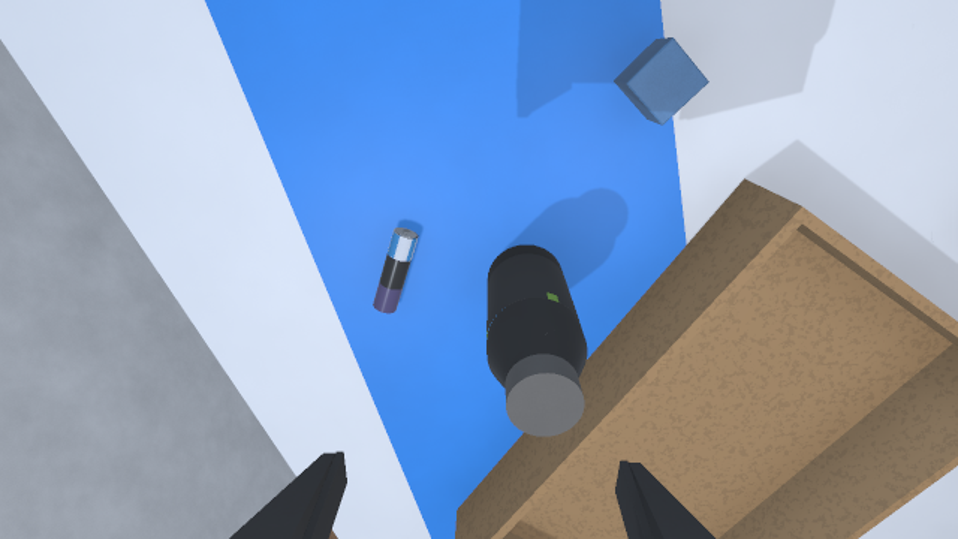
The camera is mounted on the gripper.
(1) Is the target, the bottle at 535,340, left or right of where the fingers are?
Solution: right
(2) Compared with the jaws, is the bin at 749,396 on the left or the right?
Solution: right
(3) How far must I push the gripper forward so the fingertips line up with the battery at 395,270 (cm)?
Solution: approximately 16.5 cm
(4) how much do we translate the arm in the plane perpendicular to the gripper's axis to target the cube at 660,80
Measure in cm.
Solution: right by 7.9 cm, then up by 8.3 cm
(5) Where's the battery at 395,270 relative to the claw, left or right?
Solution: left
